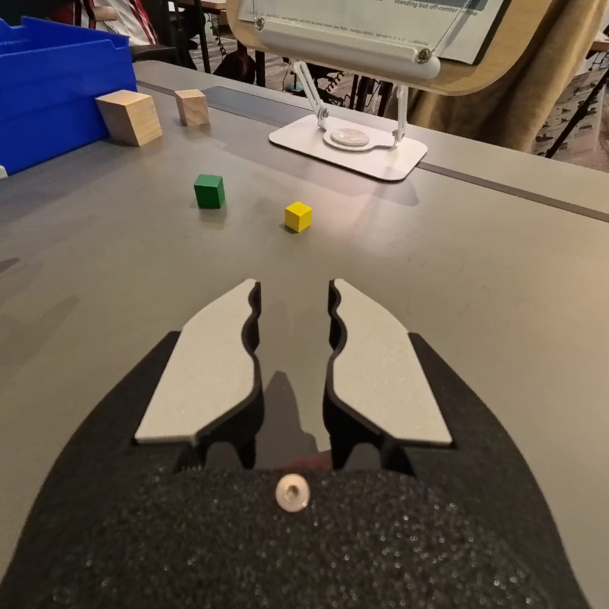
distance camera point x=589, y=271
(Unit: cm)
28.8 centimeters.
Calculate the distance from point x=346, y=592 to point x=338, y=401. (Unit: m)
0.035 meters
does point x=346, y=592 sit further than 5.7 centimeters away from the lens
Nope
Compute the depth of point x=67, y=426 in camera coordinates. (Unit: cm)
I'd estimate 15.5 centimeters.
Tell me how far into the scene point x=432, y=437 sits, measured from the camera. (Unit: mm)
63 millimeters, roughly.
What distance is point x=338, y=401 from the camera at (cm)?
About 7.1 centimeters.
